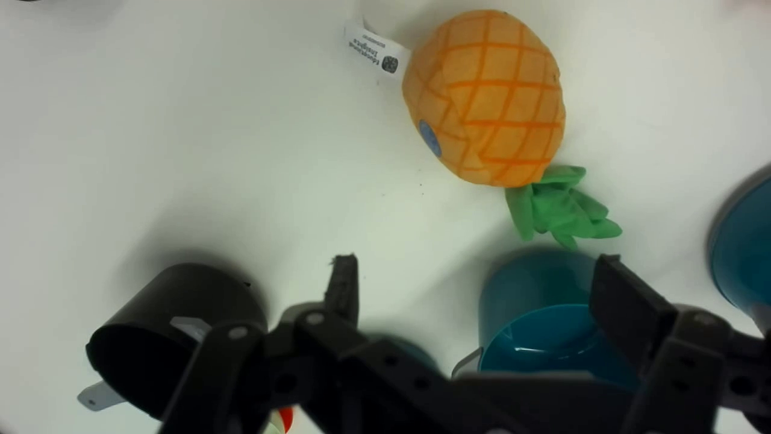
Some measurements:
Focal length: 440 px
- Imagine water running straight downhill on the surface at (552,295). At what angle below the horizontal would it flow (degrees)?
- 88 degrees
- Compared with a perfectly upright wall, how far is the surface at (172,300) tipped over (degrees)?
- 4 degrees
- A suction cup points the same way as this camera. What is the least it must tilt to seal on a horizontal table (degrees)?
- 27 degrees
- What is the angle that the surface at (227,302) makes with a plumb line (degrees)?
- 6 degrees
